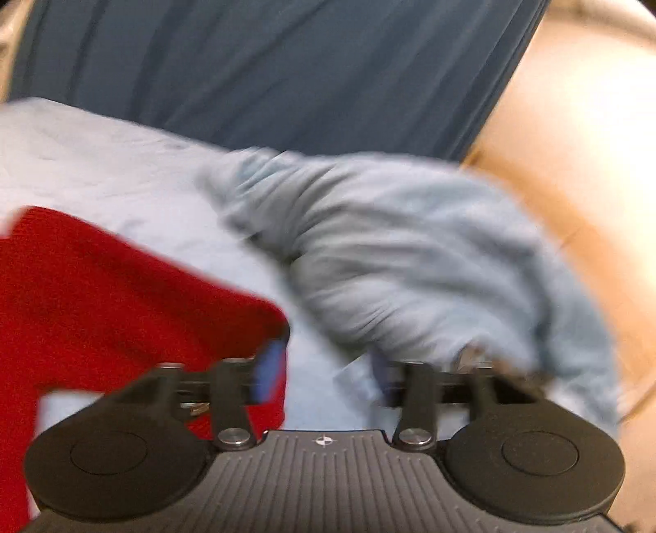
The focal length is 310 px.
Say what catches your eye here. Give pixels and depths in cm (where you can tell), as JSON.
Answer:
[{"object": "dark blue curtain", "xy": [286, 74], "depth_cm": 94.4}, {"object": "sleeve", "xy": [122, 311]}, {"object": "crumpled light blue blanket", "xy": [410, 267], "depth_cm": 42.7}]

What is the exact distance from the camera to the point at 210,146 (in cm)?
98.9

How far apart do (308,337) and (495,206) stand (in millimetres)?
376

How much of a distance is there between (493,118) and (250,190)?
4.545ft

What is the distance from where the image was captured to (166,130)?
0.951 meters

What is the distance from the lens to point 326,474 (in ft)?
0.154

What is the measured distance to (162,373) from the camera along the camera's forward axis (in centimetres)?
8.0

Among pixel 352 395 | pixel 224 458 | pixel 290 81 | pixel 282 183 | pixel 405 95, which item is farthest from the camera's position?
pixel 405 95

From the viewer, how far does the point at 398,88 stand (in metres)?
1.106

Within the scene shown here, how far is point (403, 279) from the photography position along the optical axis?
42.1 cm

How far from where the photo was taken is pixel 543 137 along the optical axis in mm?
1056

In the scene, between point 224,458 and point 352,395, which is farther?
point 352,395

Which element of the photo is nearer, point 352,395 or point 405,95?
point 352,395

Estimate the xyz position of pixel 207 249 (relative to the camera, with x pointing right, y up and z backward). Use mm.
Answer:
(-211, 47, -522)

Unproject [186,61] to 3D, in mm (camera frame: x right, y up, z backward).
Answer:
(-495, 761, -811)

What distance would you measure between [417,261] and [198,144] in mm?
904

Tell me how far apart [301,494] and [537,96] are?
5.688 ft

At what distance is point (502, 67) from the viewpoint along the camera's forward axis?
108.9cm
